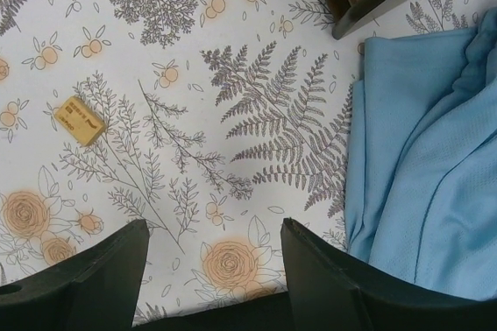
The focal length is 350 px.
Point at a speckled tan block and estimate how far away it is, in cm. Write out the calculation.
Location: (74, 116)
Opposite edges: (63, 104), (97, 138)
Size in pixels = √((97 - 63)² + (138 - 104)²) = 48 px
Physical size ≈ 3.5 cm
Distance from the camera = focal length · physical size / size in pixels = 350 · 3.5 / 48 = 25.5 cm
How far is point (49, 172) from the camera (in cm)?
27.3
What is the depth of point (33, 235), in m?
0.282
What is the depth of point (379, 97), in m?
0.233
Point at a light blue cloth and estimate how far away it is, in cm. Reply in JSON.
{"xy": [422, 200], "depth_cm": 23.0}
